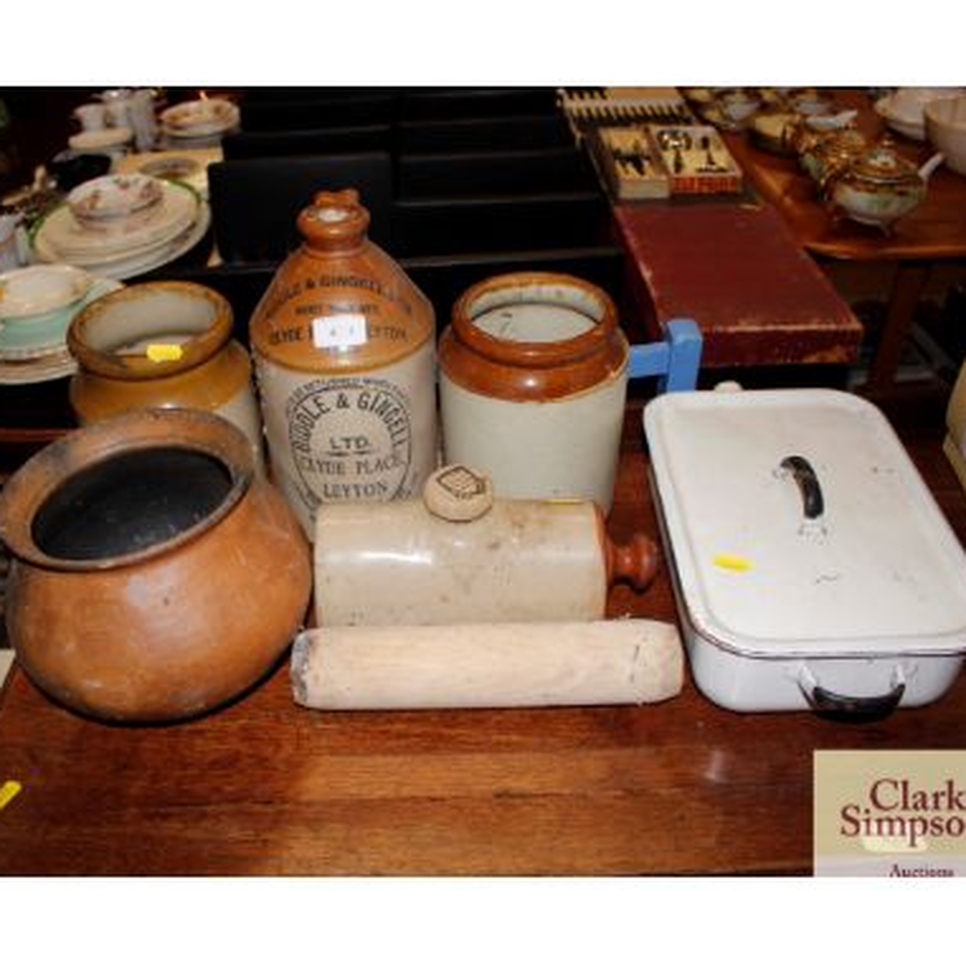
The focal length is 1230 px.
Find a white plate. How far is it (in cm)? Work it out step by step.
Location: (155, 254)
Endpoints: (95, 275), (209, 226)
Apparent size = sqrt((209 - 95)^2 + (275 - 226)^2) = 124 px
True size ≈ 19.2 cm
Depth = focal length * true size / apparent size = 1230 * 19.2 / 124 = 190.5 cm
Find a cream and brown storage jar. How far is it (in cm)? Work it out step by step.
Location: (346, 366)
Endpoints: (333, 193), (353, 500)
Apparent size = sqrt((353 - 333)^2 + (500 - 193)^2) = 308 px
True size ≈ 27.9 cm
Depth = focal length * true size / apparent size = 1230 * 27.9 / 308 = 111.4 cm
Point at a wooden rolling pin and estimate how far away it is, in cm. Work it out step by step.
Location: (485, 665)
Endpoints: (292, 670), (683, 660)
Apparent size = sqrt((683 - 292)^2 + (670 - 660)^2) = 391 px
True size ≈ 33.2 cm
Depth = focal length * true size / apparent size = 1230 * 33.2 / 391 = 104.4 cm
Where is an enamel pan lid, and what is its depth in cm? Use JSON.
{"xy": [807, 528], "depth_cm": 106.6}
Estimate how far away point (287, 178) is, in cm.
175.1
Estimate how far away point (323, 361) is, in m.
1.095
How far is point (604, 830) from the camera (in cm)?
100.9
